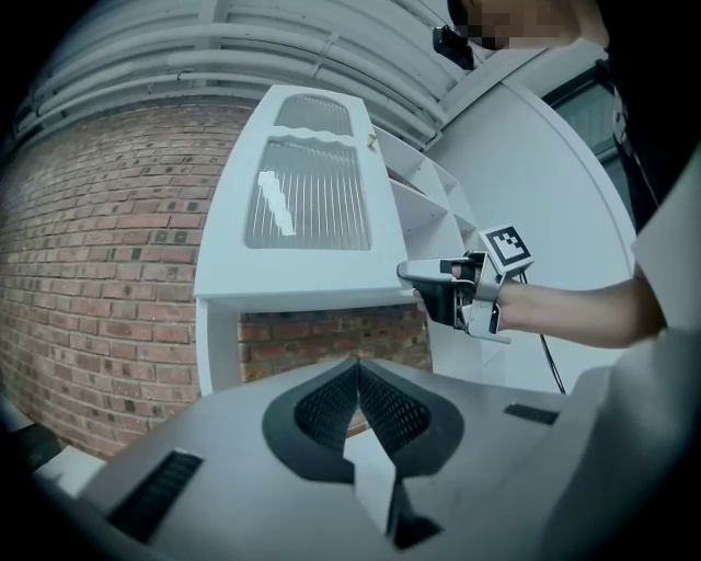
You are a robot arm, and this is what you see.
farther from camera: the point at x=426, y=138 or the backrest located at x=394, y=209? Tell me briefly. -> I don't see the backrest anywhere in the frame.
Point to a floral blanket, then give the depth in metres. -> I can't find the floral blanket in this picture.
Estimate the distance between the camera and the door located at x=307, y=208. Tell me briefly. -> About 0.251 m from the camera.
